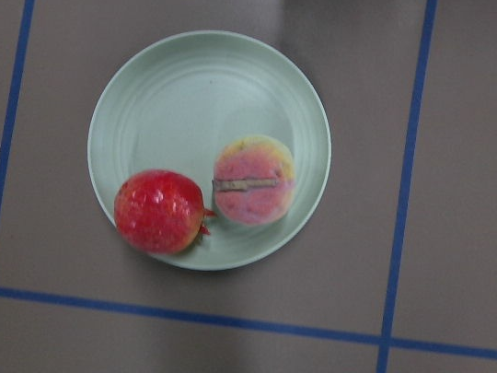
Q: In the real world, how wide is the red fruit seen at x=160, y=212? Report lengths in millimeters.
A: roughly 77 millimeters
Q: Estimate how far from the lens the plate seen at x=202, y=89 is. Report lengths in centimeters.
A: roughly 42.6 centimeters
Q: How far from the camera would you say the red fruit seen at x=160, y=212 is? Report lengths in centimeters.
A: roughly 36.0 centimeters
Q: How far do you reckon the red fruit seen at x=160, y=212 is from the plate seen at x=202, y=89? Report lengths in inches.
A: roughly 5.3 inches
